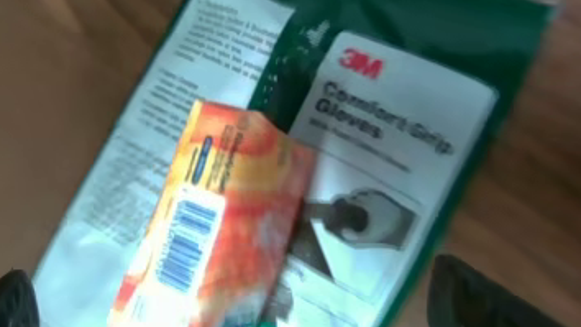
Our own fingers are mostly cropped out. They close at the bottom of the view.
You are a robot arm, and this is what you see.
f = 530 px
Input: Tell me the along-axis distance from the gripper's tips to the orange-red snack packet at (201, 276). Give it in centimeters. Answer in JSON.
Output: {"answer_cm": 4.6}
Input: How far apart sideways are the gripper tips and the orange-red snack packet, and in what direction? Give it in centimeters. Answer in JSON. Positive means right.
Output: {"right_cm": -0.5}
